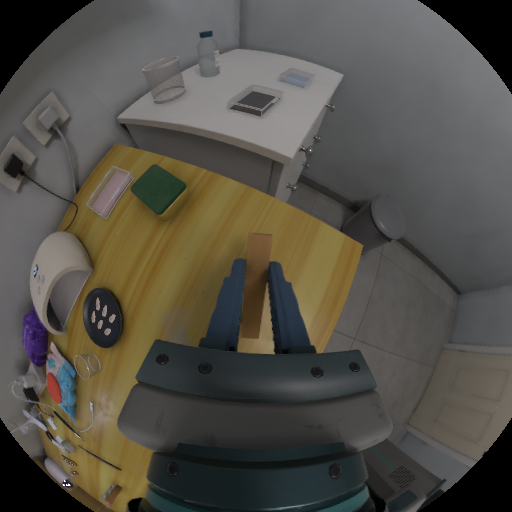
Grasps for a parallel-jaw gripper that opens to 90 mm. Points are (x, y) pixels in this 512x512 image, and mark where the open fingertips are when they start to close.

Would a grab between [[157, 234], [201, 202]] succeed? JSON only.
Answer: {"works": false, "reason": "slips"}

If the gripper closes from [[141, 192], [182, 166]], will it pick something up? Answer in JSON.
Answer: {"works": false, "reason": "finger_hits_object"}

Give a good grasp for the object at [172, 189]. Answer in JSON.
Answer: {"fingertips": [[144, 212], [178, 176]]}

